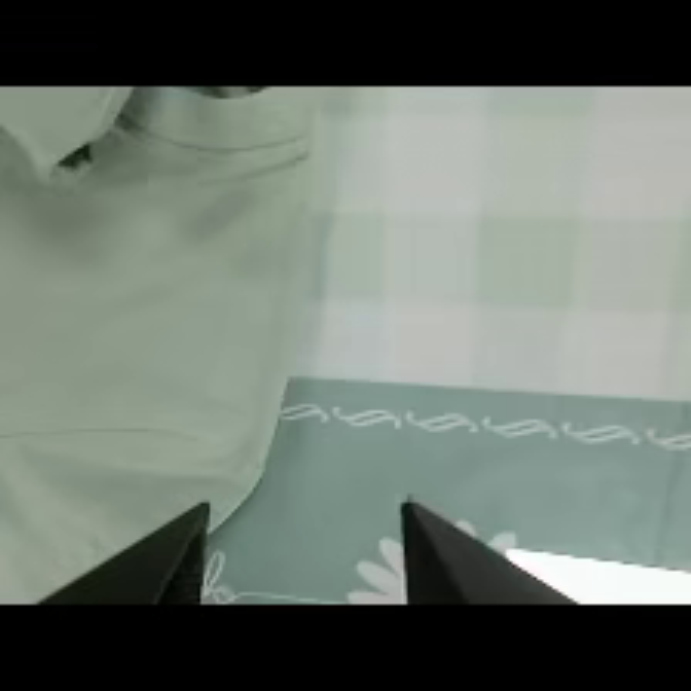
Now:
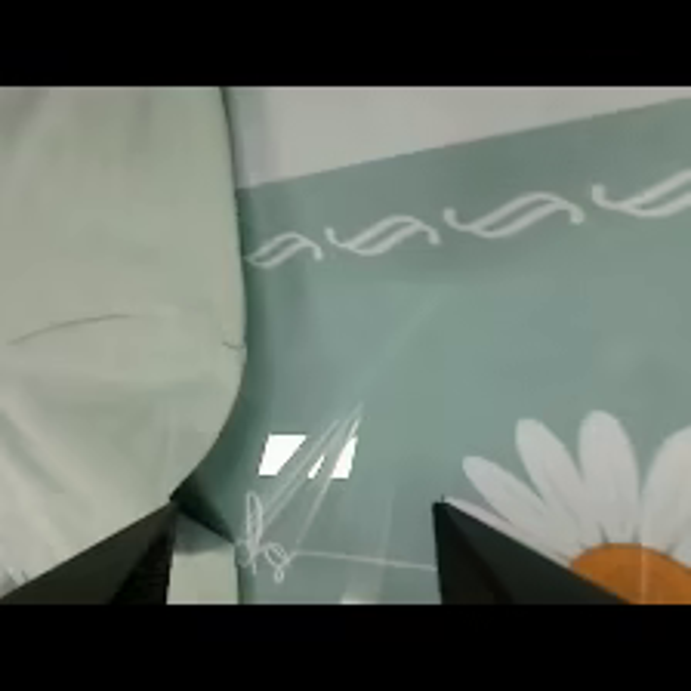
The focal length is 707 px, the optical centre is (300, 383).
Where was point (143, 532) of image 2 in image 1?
on the gripper
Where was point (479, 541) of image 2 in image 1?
on the gripper
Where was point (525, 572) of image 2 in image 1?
on the gripper
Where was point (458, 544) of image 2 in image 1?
on the gripper
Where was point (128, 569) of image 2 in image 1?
on the gripper
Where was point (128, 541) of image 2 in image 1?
on the gripper
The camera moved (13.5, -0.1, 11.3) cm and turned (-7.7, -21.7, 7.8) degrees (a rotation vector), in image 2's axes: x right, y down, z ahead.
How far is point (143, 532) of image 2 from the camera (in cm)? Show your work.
Same point in image 1: it moves with the camera, so can't triangulate
Depth ≈ 16.9 cm
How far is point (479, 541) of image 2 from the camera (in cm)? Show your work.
Same point in image 1: it moves with the camera, so can't triangulate
Depth ≈ 16.5 cm
